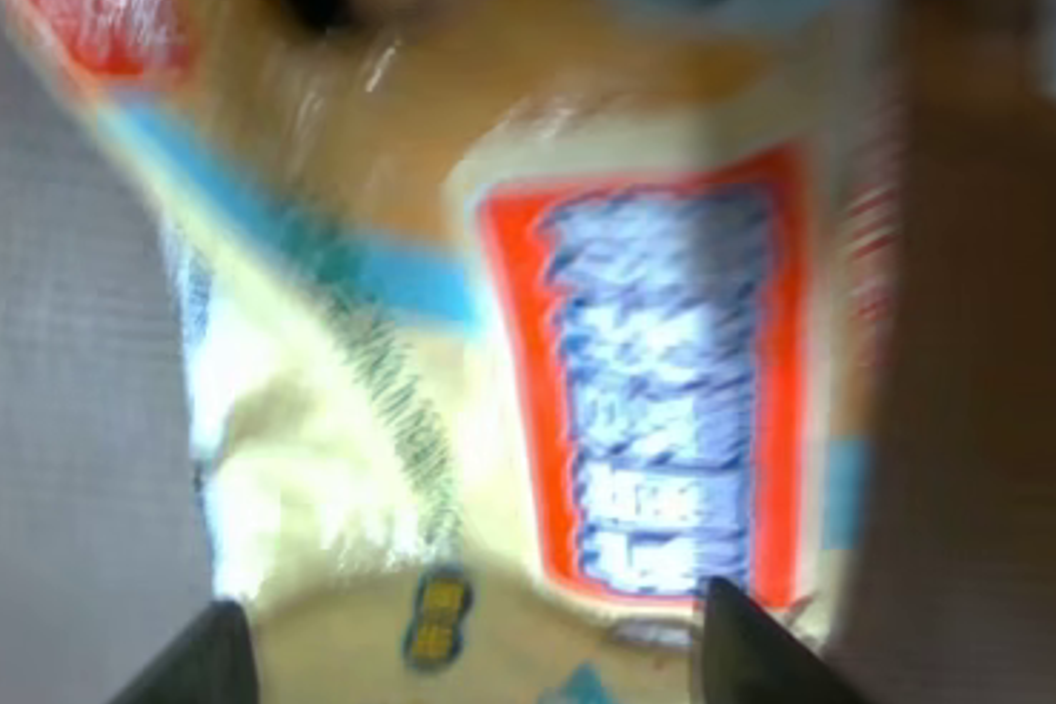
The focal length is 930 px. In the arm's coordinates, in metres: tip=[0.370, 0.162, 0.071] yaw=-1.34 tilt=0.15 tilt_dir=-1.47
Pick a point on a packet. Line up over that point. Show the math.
Packet: at (467, 55)
Where the gripper would land: (400, 386)
Offset right in the picture ≈ 0.012 m
Offset up in the picture ≈ 0.050 m
Picture right, in the arm's axes = (cos(yaw), sin(yaw)) = (cos(-1.34), sin(-1.34)) = (0.229, -0.973)
Picture up, in the arm's axes = (-sin(yaw), cos(yaw)) = (0.973, 0.229)
Move = offset right × picture right + offset up × picture up = 0.012 × (0.229, -0.973) + 0.050 × (0.973, 0.229) = (0.051, 0.000) m
Goal = tip + move = (0.370, 0.162) + (0.051, 0.000) = (0.421, 0.162) m
Distance to move = √(0.051² + 0.000²) = 0.051 m
Lined up before the move (within 0.02 m)? 0.051 ≥ 0.02, so no
